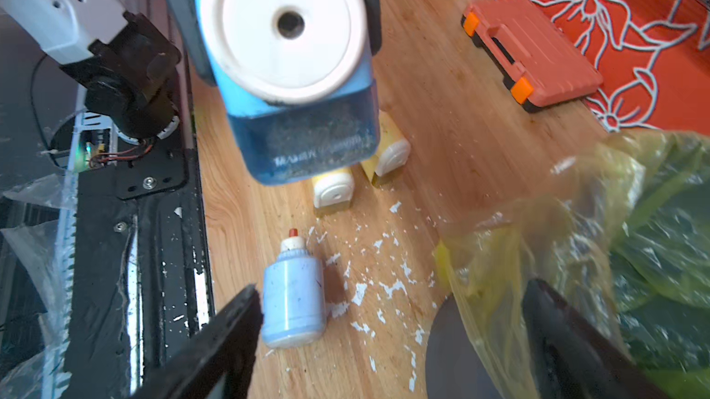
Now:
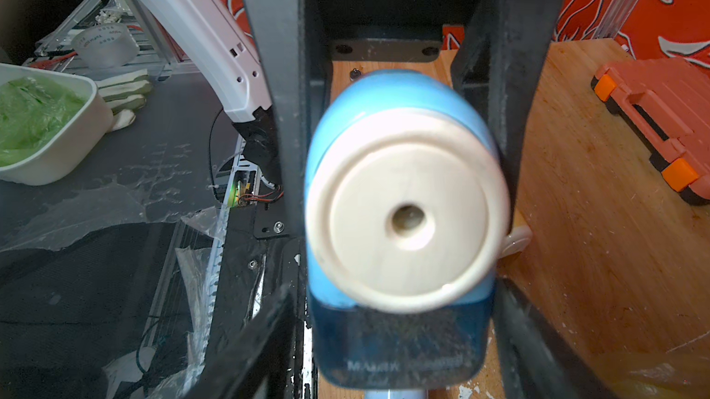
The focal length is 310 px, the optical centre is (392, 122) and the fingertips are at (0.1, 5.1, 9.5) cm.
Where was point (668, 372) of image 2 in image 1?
[498, 218]
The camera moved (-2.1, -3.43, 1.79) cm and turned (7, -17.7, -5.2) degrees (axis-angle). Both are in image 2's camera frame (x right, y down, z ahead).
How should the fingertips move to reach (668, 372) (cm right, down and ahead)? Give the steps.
Same point in image 1: (498, 218)
Lens distortion: small, but non-square pixels can throw off triangulation
Depth by eye ≈ 22.3 cm
Right of the camera ≈ 19.9 cm
Down from the camera ≈ 16.9 cm
From the fingertips = (right, down, depth) − fingertips = (19.9, 16.9, 22.3) − (0.1, 5.1, 9.5) = (19.8, 11.8, 12.8) cm
Would the fingertips close on that exact spot? no
